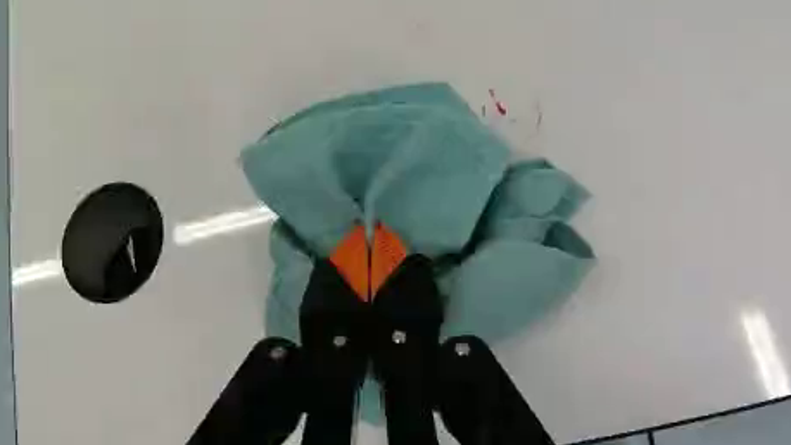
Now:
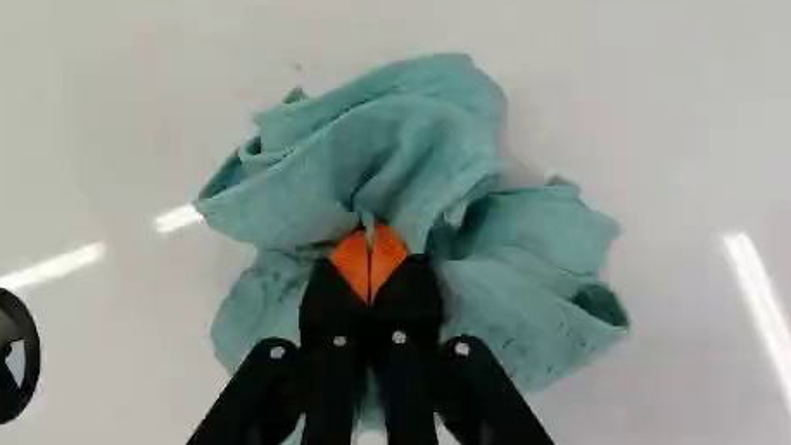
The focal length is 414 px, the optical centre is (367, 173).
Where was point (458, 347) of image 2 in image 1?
on the gripper
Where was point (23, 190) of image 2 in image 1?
[167, 106]
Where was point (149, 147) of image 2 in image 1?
[284, 78]
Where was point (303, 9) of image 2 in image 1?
out of view
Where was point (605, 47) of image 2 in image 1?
[679, 25]
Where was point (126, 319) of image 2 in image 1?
[246, 217]
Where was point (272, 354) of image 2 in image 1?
on the gripper
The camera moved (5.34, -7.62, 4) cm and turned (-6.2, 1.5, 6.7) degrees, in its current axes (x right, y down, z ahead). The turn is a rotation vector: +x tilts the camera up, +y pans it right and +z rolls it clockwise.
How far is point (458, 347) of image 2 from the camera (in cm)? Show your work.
In image 1: it moves with the camera, so can't triangulate
Depth by eye ≈ 12.6 cm
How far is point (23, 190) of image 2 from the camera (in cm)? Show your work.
In image 1: (167, 106)
Lens distortion: small
With the camera's turn undone = (167, 106) rotated by (6.2, -1.5, -6.7) degrees = (140, 83)
Disparity in x = 140 - 23 = 117 px
Pixels from centre = 140 - 367 = -227 px
Depth = (focal length * move right - pixels from centre * move ahead) / disparity = (414 * 5.34 - (-227) * 4) / 117 = (2210.76 - (-908)) / 117 = 3118.76 / 117 = 26.7 cm
